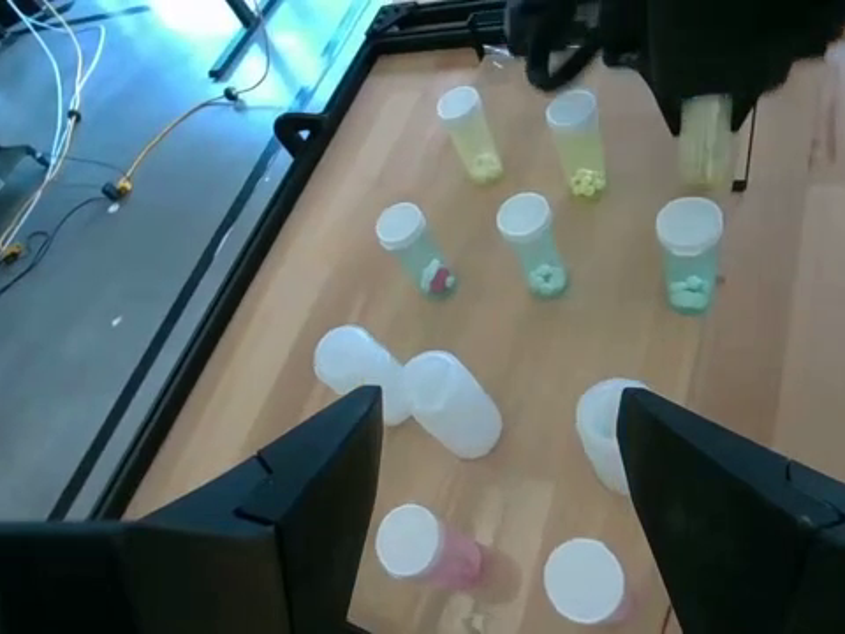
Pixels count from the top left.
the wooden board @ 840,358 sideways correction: 0.256 metres to the right
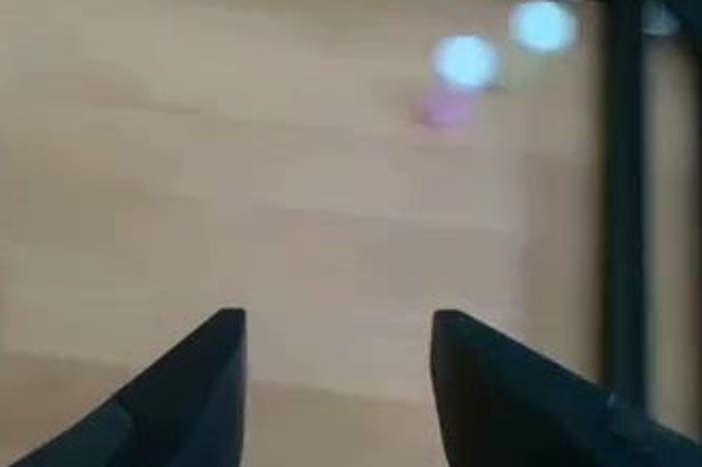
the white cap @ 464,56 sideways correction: 0.077 metres to the right
